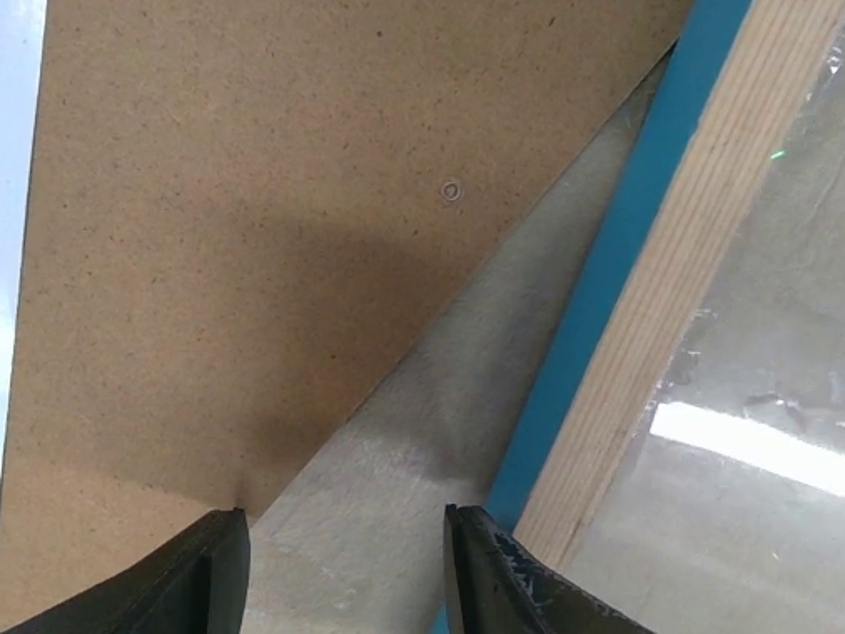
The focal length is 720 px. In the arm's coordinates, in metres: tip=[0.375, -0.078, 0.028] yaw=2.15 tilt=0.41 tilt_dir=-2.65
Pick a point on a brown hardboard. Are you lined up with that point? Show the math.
Brown hardboard: at (252, 247)
Going straight down, the gripper lands at: (347, 486)
Offset right in the picture: about -0.017 m
Offset up in the picture: about 0.054 m
Picture right, in the arm's axes = (cos(yaw), sin(yaw)) = (cos(2.15), sin(2.15)) = (-0.547, 0.837)
Picture up, in the arm's axes = (-sin(yaw), cos(yaw)) = (-0.837, -0.547)
Move = offset right * picture right + offset up * picture up = -0.017 * (-0.547, 0.837) + 0.054 * (-0.837, -0.547) = (-0.036, -0.044) m
New position = tip + move = (0.375, -0.078) + (-0.036, -0.044) = (0.339, -0.122) m
Length of the move = sqrt((-0.036)^2 + (-0.044)^2) = 0.057 m
Lined up (within 0.02 m)? 0.057 >= 0.02, so no
